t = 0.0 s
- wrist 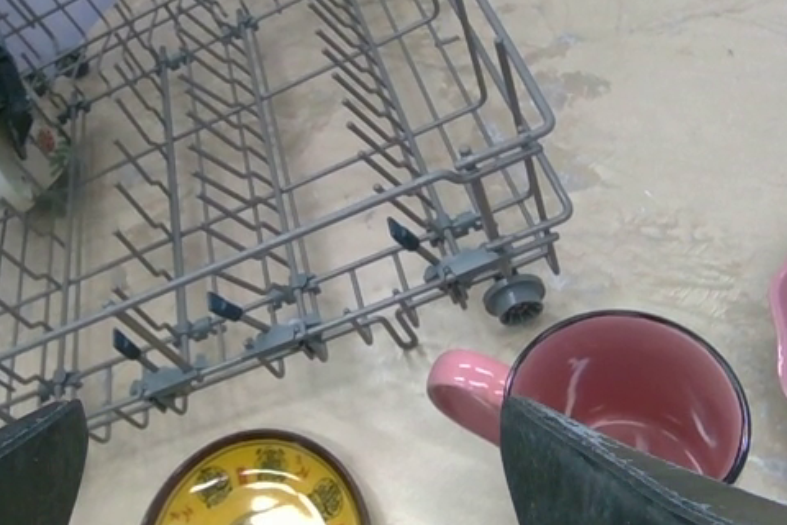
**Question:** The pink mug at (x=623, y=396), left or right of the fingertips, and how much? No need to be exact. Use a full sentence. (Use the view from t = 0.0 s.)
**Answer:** The left-right offset of the pink mug at (x=623, y=396) with respect to the end effector is 15 cm right.

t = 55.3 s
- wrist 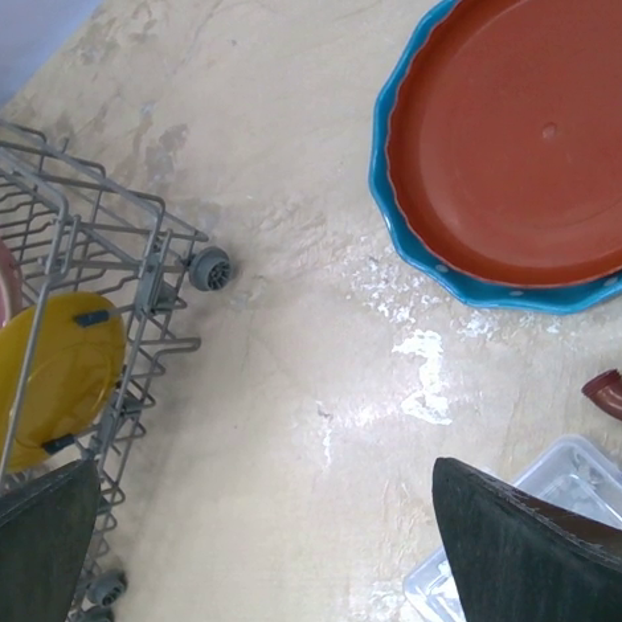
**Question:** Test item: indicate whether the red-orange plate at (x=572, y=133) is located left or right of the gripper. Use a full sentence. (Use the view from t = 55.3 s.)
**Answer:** To reach the red-orange plate at (x=572, y=133), the hand has to go right.

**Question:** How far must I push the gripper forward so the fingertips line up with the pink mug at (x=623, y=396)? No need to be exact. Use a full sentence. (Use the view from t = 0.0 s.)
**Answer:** The approach depth from the fingertips to the pink mug at (x=623, y=396) is about 10 cm.

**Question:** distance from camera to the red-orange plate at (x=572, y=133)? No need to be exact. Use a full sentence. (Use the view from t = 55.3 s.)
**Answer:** The camera is separated from the red-orange plate at (x=572, y=133) by 30 cm.

